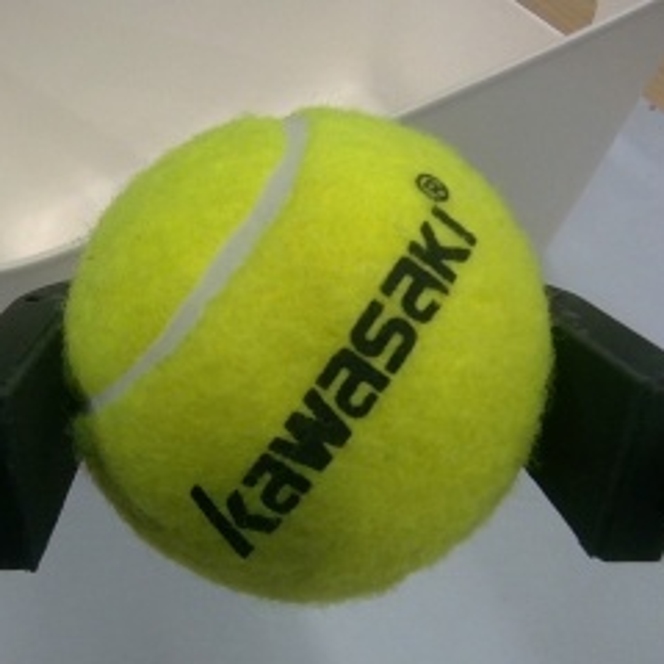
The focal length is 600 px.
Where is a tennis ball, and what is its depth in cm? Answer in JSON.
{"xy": [308, 352], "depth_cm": 6.7}
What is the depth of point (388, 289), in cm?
6.7
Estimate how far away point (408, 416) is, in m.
0.07
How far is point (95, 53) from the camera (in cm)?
27.8
